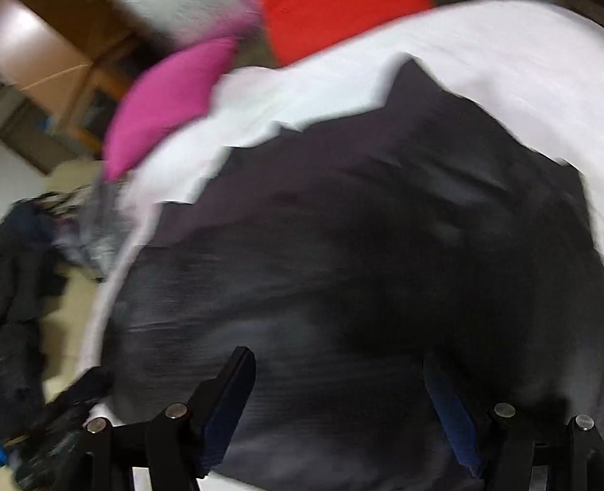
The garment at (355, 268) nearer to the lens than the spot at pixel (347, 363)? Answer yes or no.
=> no
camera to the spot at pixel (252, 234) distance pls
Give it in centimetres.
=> 21.6 cm
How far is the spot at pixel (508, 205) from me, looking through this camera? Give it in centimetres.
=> 12.2 cm
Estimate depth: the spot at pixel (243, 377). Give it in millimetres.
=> 98 mm
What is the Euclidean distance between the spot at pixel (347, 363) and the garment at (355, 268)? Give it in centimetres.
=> 4.9 cm
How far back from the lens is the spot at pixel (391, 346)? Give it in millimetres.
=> 122 mm
